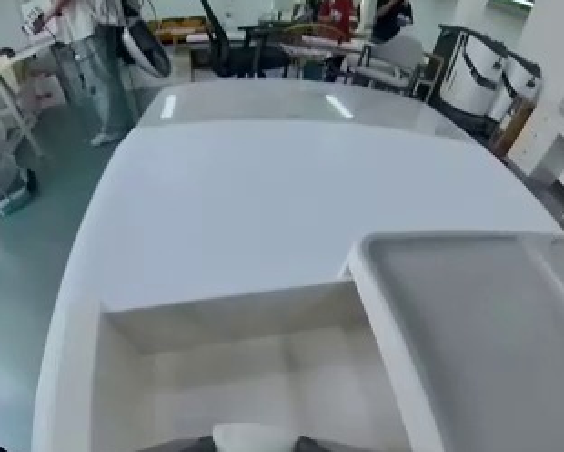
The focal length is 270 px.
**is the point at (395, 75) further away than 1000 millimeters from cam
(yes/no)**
Yes

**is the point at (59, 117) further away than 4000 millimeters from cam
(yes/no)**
No

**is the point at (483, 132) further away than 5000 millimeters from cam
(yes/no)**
No

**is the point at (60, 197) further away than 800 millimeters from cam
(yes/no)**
Yes

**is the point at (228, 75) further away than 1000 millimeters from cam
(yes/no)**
Yes

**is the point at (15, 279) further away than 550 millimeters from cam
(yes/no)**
Yes

